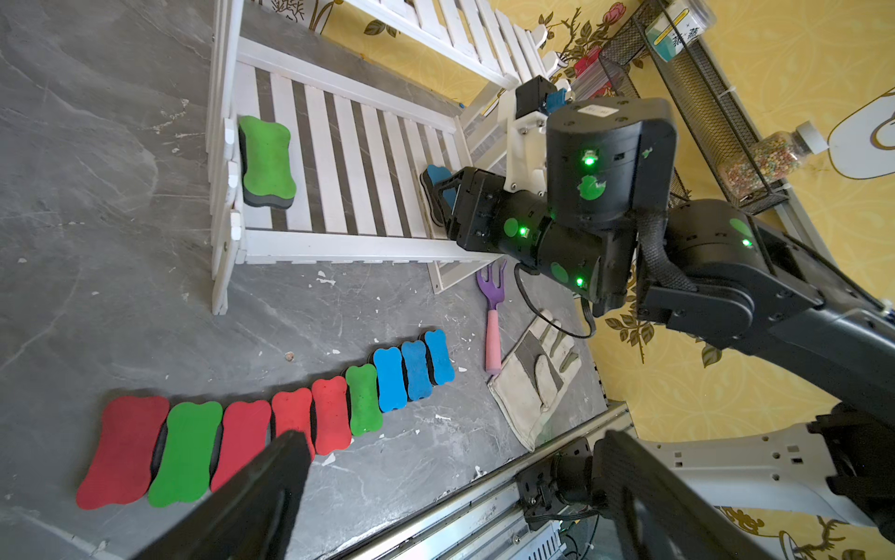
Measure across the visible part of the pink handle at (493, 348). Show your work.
Physical size ≈ 10.5 cm
Endpoints: (493, 310), (493, 375)
Apparent size = 375 - 310 = 65 px
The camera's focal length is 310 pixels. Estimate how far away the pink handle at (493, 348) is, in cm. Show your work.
Depth = focal length · physical size / apparent size = 310 · 10.5 / 65 = 50.1 cm
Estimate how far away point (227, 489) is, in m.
0.072
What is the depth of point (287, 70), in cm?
31.7
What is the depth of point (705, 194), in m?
0.628
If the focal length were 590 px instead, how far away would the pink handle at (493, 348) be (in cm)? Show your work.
Depth = focal length · physical size / apparent size = 590 · 10.5 / 65 = 95.3 cm
